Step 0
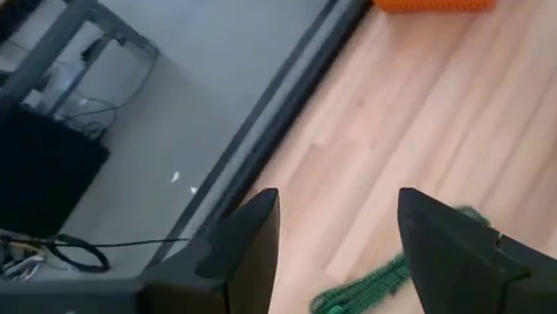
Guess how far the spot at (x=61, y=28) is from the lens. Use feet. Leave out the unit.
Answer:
7.3
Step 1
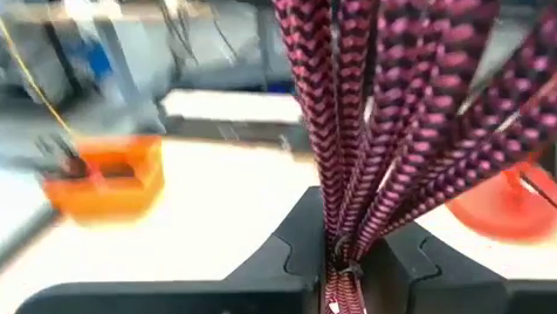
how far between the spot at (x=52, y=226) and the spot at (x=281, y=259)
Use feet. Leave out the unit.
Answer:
2.2
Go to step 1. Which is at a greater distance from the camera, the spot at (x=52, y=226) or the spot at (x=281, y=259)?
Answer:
spot at (x=52, y=226)
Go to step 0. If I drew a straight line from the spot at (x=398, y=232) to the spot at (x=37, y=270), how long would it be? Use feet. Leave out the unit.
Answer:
7.9
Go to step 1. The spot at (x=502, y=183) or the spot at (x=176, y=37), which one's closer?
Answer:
spot at (x=502, y=183)
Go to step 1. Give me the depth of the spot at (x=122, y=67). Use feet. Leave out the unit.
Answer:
9.5
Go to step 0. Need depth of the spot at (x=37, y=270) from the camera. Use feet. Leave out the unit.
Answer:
7.2
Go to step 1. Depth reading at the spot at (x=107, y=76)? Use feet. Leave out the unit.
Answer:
11.1
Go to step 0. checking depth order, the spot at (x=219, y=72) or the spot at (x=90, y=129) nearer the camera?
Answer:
spot at (x=219, y=72)
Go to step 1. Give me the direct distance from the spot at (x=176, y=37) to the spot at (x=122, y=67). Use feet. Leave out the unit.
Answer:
3.4
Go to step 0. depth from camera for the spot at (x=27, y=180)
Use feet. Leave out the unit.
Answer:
6.9
